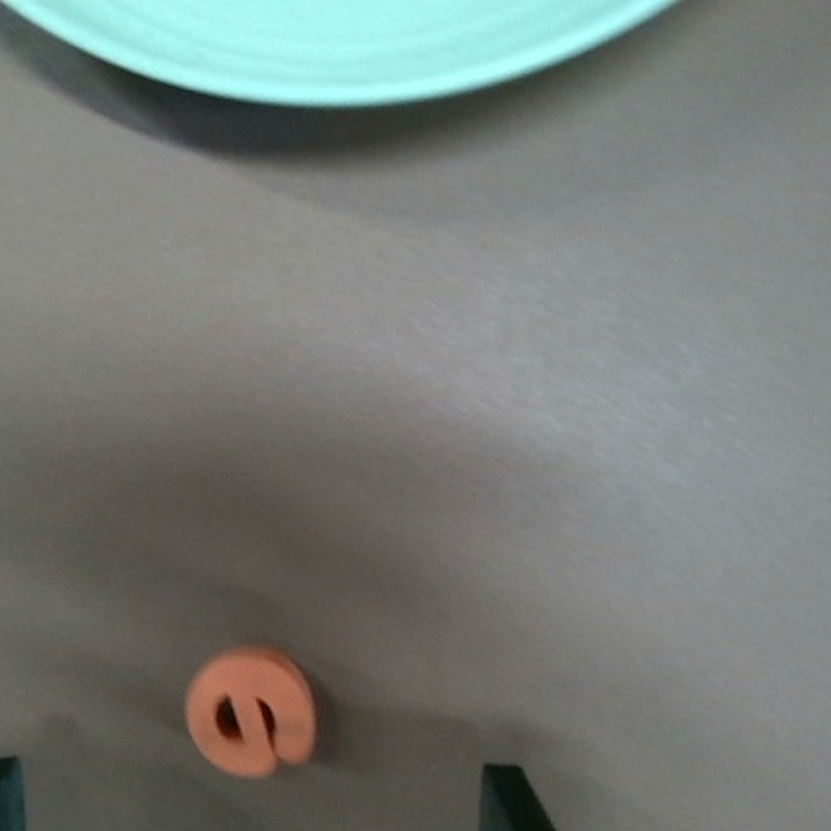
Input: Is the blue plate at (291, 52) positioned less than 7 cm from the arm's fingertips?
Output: No.
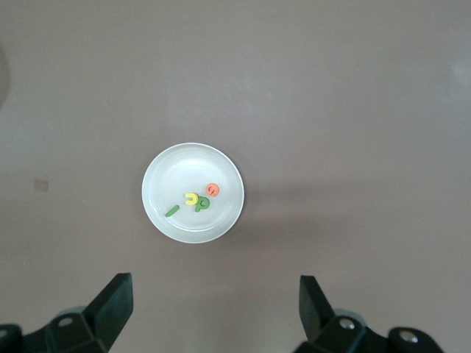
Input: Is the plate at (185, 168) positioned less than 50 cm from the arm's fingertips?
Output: Yes.
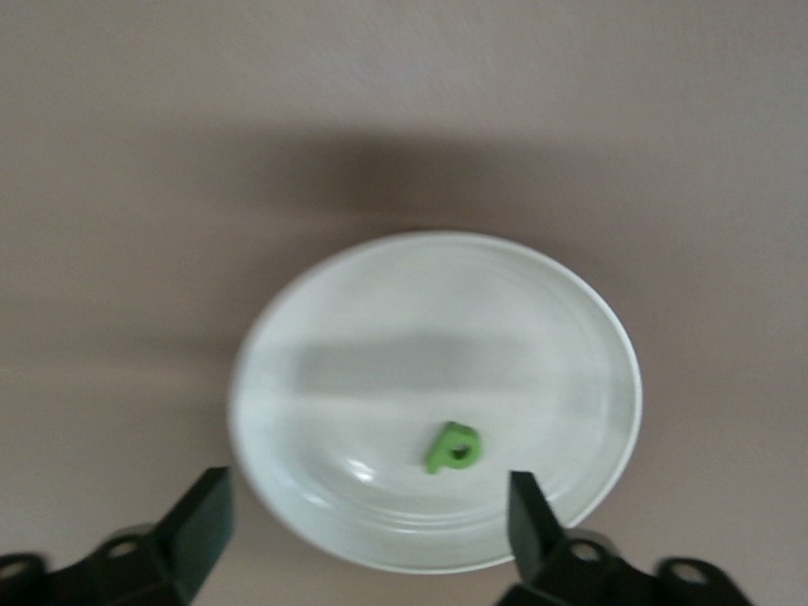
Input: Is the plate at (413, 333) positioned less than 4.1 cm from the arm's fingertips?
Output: No.
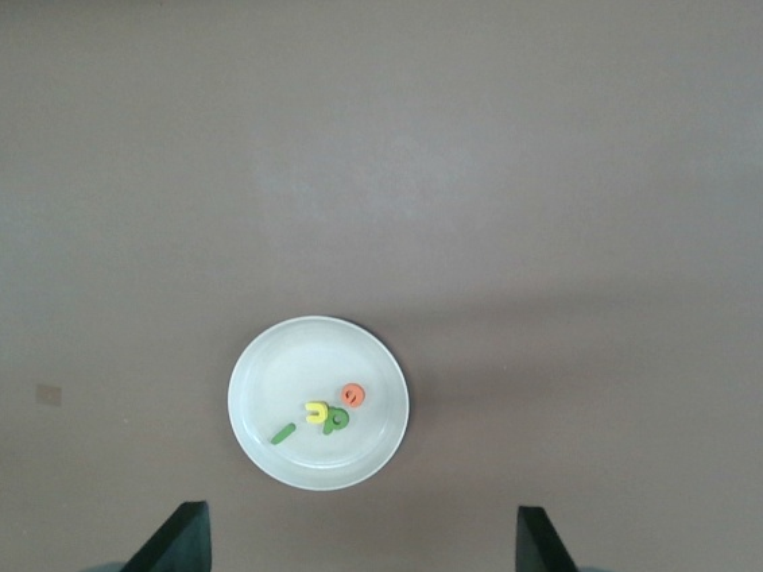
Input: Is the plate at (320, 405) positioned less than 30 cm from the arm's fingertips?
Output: No.
